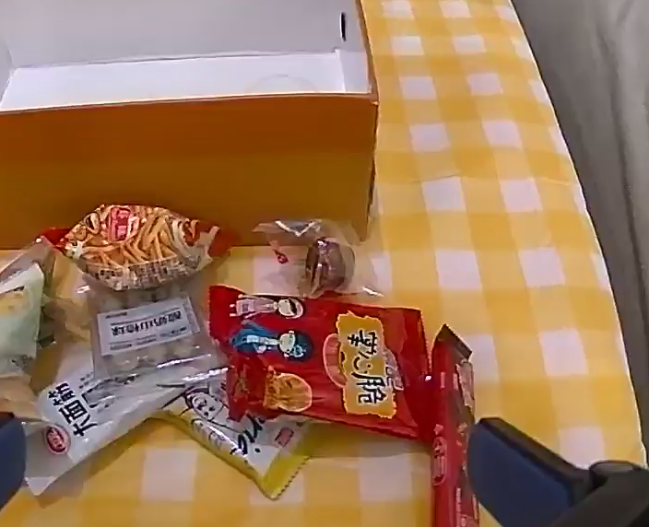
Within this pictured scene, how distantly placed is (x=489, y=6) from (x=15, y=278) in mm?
502

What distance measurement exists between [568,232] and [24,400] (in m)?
0.35

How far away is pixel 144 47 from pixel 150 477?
366mm

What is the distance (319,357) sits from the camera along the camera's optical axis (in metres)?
0.35

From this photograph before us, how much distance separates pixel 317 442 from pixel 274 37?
1.122 ft

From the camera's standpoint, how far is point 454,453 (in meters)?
0.33

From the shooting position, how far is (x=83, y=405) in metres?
0.34

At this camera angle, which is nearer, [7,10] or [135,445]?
[135,445]

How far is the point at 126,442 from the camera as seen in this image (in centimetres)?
34.6

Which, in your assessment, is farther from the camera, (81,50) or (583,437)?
(81,50)

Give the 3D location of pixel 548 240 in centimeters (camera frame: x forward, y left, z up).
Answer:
(44.1, -14.8, 1.5)

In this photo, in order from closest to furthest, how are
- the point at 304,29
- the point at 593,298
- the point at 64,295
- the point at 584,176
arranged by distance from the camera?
the point at 64,295
the point at 593,298
the point at 304,29
the point at 584,176

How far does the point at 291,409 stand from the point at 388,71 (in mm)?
331

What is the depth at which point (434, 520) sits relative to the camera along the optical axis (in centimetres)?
32.0

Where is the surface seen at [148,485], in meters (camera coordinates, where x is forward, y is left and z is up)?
(0.332, 0.088, -0.113)

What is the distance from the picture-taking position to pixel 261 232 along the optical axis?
0.39m

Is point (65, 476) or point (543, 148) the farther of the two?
point (543, 148)

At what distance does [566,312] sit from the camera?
1.328ft

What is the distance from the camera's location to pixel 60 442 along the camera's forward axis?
325 millimetres

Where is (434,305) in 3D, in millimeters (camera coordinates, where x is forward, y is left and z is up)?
(406, -65, -25)

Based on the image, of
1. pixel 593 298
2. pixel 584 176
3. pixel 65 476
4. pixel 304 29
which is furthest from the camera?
pixel 584 176

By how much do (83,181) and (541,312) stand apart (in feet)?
0.93

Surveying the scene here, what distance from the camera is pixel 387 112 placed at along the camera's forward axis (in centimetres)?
51.9
